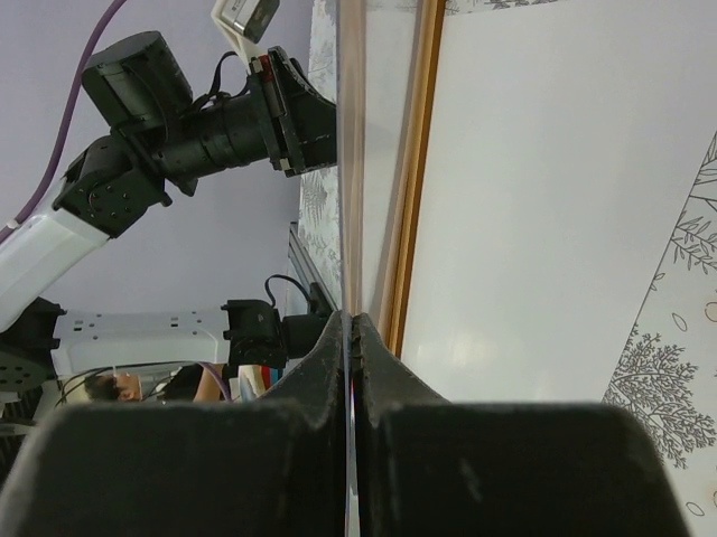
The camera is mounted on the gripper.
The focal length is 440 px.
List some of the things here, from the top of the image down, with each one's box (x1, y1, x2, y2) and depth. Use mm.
1. white board: [402, 0, 717, 535], 223 mm
2. brown wooden strip: [381, 0, 445, 356], 330 mm

